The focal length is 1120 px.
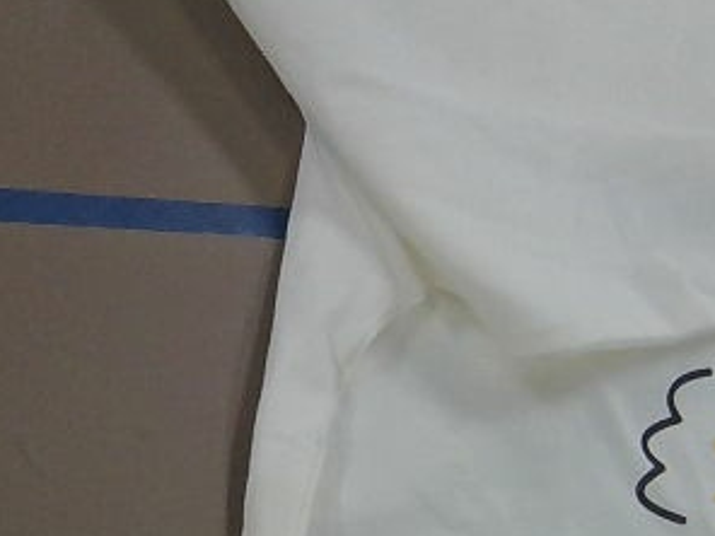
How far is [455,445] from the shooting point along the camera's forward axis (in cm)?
33.7

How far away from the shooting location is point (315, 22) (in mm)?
363

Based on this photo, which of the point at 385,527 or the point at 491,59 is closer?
the point at 385,527

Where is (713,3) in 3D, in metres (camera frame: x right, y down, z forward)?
(0.127, -0.094, 0.426)

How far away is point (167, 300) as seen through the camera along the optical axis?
1.073 ft

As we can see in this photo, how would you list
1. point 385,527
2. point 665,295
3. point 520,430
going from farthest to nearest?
point 665,295, point 520,430, point 385,527

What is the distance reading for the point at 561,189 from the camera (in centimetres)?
37.4

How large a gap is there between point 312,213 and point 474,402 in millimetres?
75

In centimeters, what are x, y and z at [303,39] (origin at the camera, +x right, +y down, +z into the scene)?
(-1.7, -7.1, 35.8)

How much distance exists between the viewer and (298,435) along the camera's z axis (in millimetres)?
323

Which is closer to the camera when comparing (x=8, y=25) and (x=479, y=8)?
(x=8, y=25)

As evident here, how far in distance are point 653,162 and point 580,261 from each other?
48 millimetres

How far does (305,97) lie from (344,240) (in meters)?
0.046

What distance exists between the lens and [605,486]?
0.351 metres

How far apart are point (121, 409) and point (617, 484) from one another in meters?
0.155

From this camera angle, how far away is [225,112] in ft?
1.152

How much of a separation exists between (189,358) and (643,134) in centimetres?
17.5

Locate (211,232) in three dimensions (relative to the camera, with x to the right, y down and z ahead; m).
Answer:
(-0.044, -0.011, 0.337)

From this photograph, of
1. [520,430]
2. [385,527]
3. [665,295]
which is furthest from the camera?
[665,295]

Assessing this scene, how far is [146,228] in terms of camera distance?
0.331m

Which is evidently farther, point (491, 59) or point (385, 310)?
point (491, 59)

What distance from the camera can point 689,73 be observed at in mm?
410

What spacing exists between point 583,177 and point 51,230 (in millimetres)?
172
